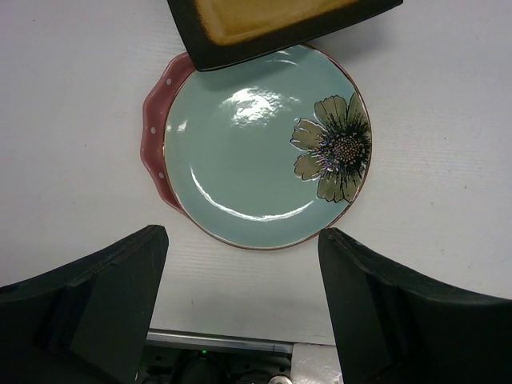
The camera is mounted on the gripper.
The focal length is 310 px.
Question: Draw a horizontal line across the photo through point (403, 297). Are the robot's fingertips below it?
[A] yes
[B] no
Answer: B

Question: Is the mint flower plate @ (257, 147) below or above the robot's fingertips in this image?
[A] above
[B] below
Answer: A

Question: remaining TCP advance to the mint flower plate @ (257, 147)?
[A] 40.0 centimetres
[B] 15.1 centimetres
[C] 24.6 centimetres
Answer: B

